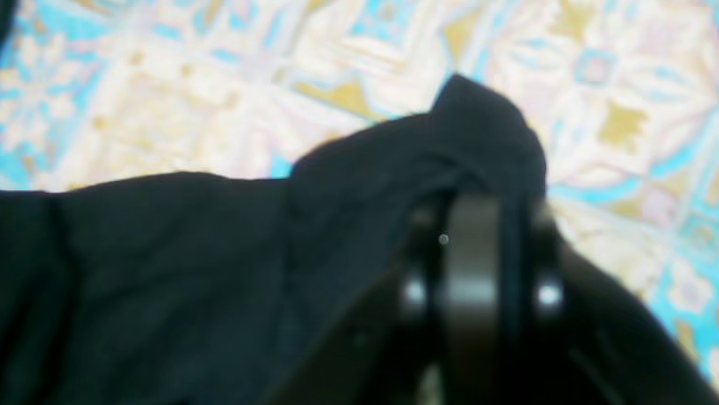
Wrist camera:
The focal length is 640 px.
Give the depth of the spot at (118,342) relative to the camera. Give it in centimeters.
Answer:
23.6 centimeters, roughly.
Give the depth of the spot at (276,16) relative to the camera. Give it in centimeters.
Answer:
28.3 centimeters, roughly.
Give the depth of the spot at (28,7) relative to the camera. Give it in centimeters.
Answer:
37.5 centimeters, roughly.
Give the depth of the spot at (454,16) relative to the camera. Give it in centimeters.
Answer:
23.7 centimeters, roughly.
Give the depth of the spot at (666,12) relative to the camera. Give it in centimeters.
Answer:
19.4 centimeters, roughly.
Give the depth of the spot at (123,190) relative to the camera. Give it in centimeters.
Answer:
25.6 centimeters, roughly.
